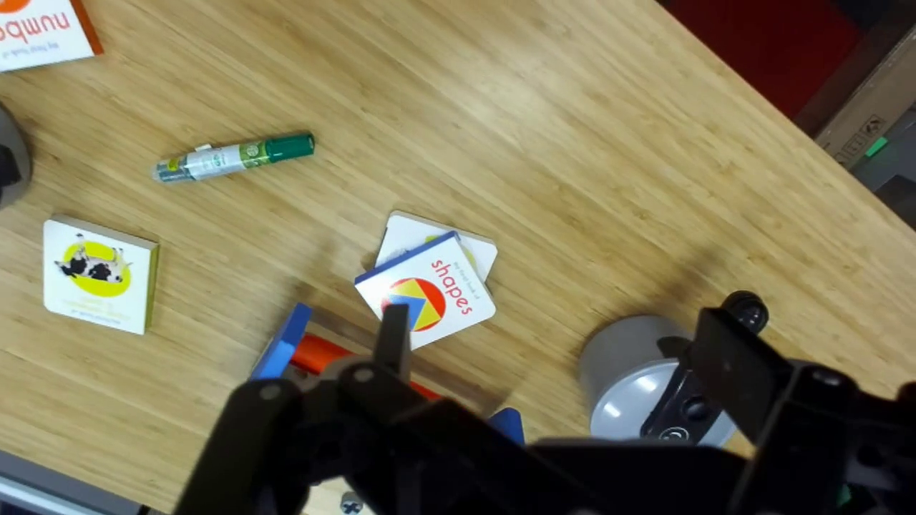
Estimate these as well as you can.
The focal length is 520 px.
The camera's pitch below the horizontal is 62°.
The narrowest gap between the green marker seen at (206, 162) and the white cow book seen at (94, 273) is 6.9 centimetres.
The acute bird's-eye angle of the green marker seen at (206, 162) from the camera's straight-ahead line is 79°.
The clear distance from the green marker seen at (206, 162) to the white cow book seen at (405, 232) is 8.4 centimetres.
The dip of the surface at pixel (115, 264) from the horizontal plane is 3°.
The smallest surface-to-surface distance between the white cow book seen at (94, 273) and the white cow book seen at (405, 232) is 19.7 centimetres.
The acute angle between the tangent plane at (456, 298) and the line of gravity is 89°.
